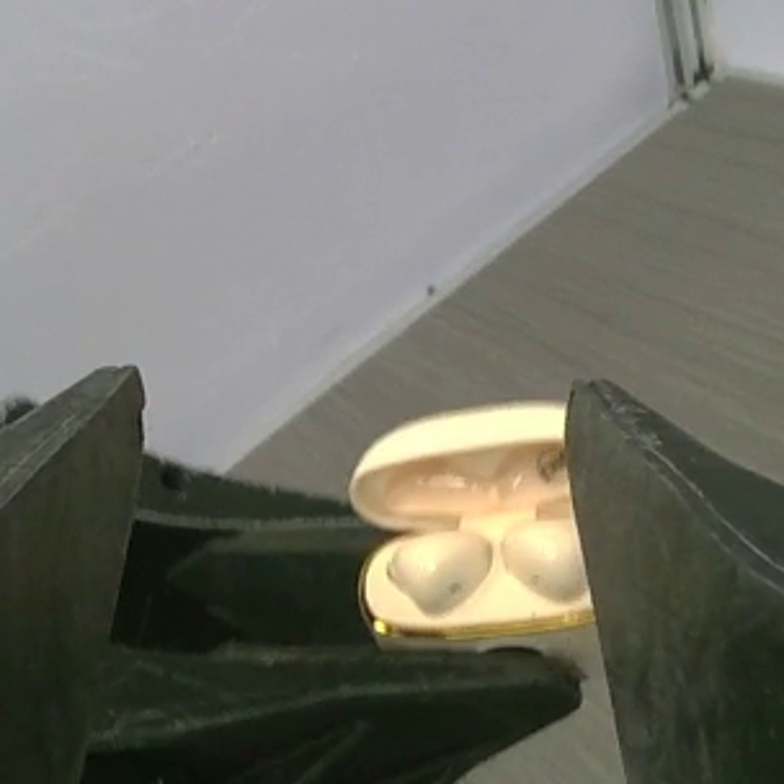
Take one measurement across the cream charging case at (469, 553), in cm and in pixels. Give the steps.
True span ~ 4.2 cm
Edges: (451, 414), (482, 649)
Span in the image = sqrt((482 - 451)**2 + (649 - 414)**2) = 237 px
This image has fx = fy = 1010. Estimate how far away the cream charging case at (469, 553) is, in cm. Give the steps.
Distance from the camera = focal length * true span / span in the image = 1010 * 4.2 / 237 = 17.9 cm
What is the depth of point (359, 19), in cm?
68.6
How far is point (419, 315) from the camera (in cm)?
70.2
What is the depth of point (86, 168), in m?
0.608
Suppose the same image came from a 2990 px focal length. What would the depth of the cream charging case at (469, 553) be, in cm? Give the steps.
Distance from the camera = focal length * true span / span in the image = 2990 * 4.2 / 237 = 53.0 cm
